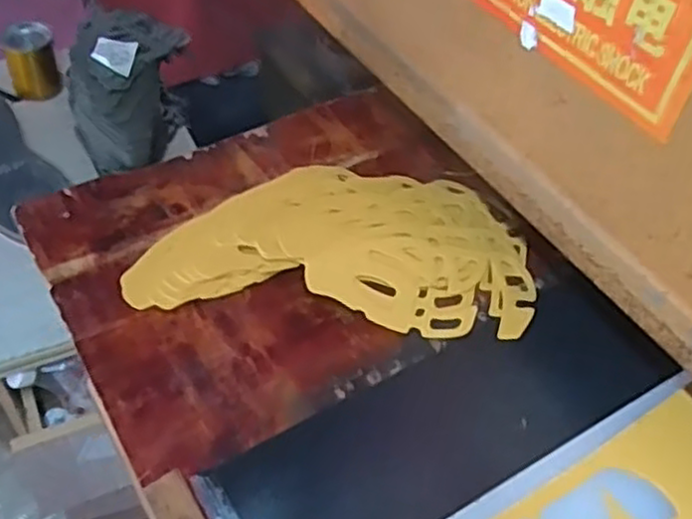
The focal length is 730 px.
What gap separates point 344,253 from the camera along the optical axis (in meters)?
0.729

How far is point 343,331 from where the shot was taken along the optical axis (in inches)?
27.73

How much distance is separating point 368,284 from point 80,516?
2.422 ft

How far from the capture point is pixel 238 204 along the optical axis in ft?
2.562

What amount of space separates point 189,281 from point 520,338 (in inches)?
12.79

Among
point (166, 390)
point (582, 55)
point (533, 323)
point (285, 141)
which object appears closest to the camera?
point (582, 55)

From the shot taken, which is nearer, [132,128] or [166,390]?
[166,390]

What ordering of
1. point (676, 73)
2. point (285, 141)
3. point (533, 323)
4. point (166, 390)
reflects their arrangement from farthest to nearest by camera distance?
point (285, 141) → point (533, 323) → point (166, 390) → point (676, 73)

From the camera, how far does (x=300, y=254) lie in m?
0.728

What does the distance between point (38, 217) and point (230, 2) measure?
1.298m

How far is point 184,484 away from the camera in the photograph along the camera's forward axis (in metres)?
0.580

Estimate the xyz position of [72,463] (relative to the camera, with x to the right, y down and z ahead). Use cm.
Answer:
(-34.3, 25.6, 91.9)

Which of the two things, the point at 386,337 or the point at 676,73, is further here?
the point at 386,337

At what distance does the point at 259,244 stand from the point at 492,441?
0.960 feet

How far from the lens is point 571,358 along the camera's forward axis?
2.268 feet

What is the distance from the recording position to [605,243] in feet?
2.105

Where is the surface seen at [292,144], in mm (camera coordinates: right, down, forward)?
(-63, -137, 873)

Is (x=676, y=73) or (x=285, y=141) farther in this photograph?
(x=285, y=141)

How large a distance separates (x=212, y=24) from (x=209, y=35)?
33 millimetres

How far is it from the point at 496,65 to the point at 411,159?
222 millimetres

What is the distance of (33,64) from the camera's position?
1.060 metres

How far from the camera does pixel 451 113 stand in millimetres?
726

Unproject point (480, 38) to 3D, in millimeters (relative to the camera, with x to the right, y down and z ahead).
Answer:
(125, -206, 683)
